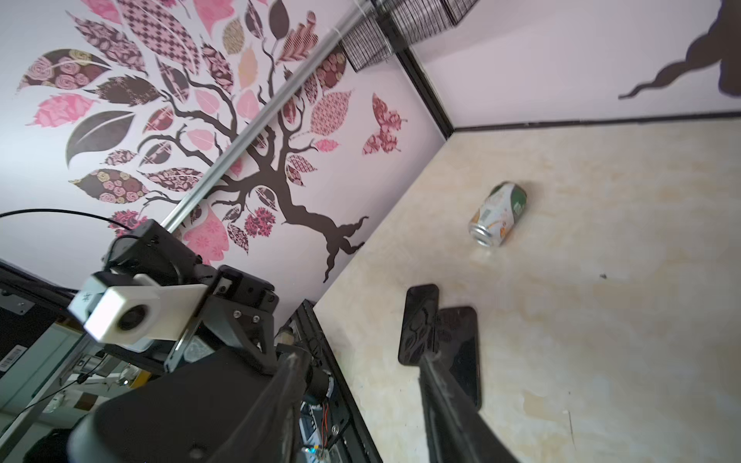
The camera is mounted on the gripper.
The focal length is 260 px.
Work out the camera-relative left/right, up/down and forward/back move that takes the phone located at (423, 296) to the spot where the drink can located at (498, 214) is.
a) right 12.3 centimeters, down 15.8 centimeters, back 6.2 centimeters
b) right 12.3 centimeters, up 15.8 centimeters, back 6.2 centimeters
c) left 12.3 centimeters, up 15.8 centimeters, back 6.2 centimeters
d) left 12.3 centimeters, down 15.8 centimeters, back 6.2 centimeters
b) right 12.3 centimeters, up 15.8 centimeters, back 6.2 centimeters
Would you say the phone located at (423, 296) is wider than 4 centimeters?
a) Yes
b) No
a) Yes
